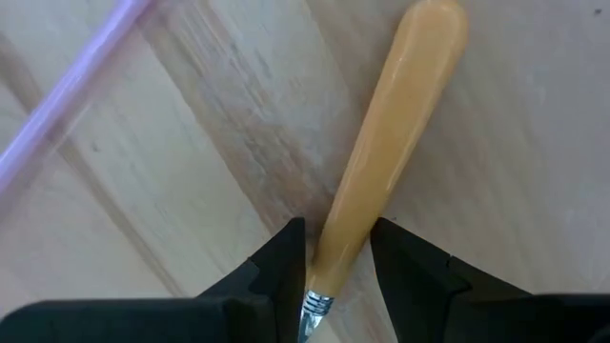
| shift to point the fingers at the yellow handle at (381,153) | 0 inches to the right, 1 inch up |
